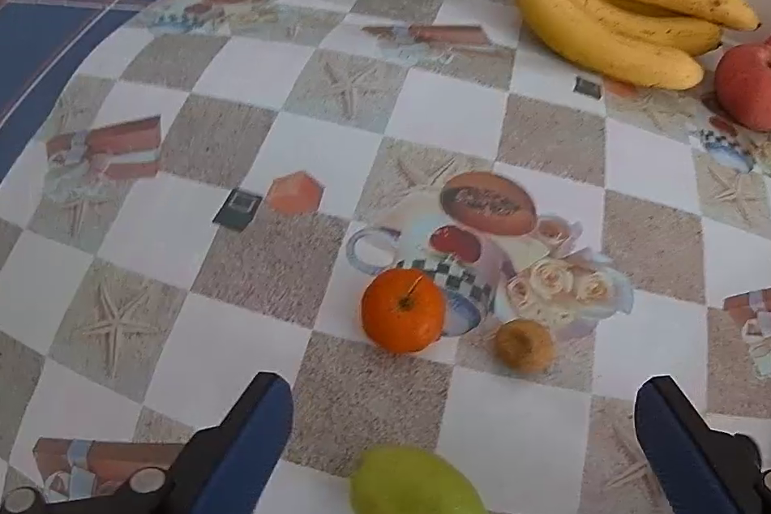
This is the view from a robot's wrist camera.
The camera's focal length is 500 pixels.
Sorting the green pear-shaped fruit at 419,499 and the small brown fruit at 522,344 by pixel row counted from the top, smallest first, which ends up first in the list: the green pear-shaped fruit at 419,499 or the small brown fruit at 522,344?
the small brown fruit
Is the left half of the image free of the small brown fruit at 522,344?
yes
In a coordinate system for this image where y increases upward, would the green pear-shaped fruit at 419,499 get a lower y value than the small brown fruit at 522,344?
yes
